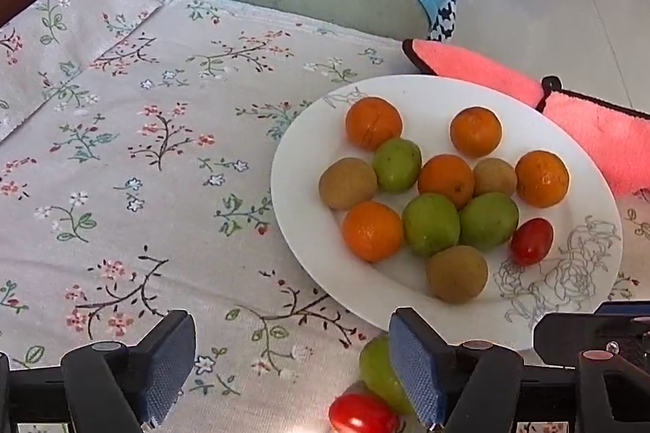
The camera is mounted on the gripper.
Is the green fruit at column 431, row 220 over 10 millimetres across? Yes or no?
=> yes
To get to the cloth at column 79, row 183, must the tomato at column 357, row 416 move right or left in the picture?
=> left
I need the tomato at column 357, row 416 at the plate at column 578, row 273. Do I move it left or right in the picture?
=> right
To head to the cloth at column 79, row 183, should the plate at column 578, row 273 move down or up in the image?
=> up
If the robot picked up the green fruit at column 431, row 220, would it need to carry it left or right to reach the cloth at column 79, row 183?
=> left
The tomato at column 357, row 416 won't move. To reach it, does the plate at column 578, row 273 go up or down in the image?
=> down
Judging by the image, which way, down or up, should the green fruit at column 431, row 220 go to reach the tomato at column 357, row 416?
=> down
